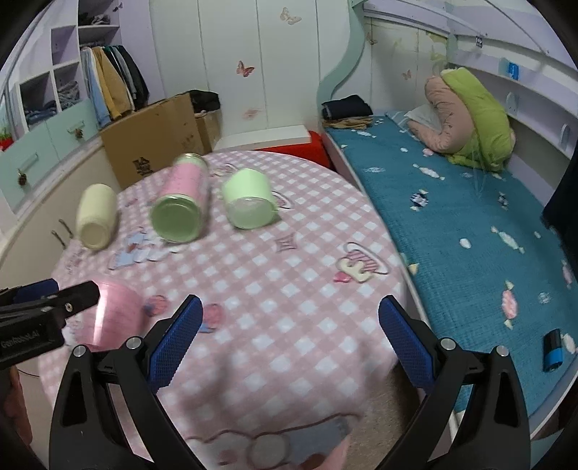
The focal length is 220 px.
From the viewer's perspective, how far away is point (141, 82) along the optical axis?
100.7cm

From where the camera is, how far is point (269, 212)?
0.251 m

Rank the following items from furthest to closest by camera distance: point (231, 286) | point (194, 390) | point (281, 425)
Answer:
point (231, 286) > point (194, 390) > point (281, 425)

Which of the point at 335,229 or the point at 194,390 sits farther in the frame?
the point at 335,229

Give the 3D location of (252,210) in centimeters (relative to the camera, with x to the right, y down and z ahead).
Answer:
(-4.0, -2.7, 24.3)

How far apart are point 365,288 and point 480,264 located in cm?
59.1

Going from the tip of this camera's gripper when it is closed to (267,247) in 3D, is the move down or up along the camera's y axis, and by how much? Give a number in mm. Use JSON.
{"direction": "up", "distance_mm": 24}

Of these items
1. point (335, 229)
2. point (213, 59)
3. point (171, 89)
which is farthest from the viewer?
point (171, 89)

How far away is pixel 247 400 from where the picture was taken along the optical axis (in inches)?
5.09

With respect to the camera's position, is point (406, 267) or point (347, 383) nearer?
point (347, 383)

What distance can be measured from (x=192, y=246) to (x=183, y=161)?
0.134m

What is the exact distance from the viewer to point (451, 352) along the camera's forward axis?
56 mm

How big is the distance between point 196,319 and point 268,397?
0.282ft

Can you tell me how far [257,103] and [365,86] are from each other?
2.689 feet

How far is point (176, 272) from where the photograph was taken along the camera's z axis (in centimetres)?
22.5

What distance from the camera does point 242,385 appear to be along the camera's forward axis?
13.8 centimetres

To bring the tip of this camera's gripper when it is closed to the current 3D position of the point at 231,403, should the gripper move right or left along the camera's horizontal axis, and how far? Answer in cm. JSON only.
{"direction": "left", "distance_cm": 4.4}

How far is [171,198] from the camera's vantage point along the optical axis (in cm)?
21.8

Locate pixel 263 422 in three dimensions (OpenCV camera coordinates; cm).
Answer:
(-1.8, 13.2, 11.6)

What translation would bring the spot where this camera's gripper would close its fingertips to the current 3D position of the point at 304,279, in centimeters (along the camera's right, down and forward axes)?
(1.3, 0.5, 7.7)

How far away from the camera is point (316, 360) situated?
150mm

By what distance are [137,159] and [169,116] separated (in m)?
0.287

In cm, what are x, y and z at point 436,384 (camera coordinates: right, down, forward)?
(4.4, 4.5, 4.5)

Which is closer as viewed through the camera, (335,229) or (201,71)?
(335,229)

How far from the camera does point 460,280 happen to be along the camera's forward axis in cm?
46.9

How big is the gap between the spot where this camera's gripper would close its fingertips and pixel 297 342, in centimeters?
5.8

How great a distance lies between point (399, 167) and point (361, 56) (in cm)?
99.5
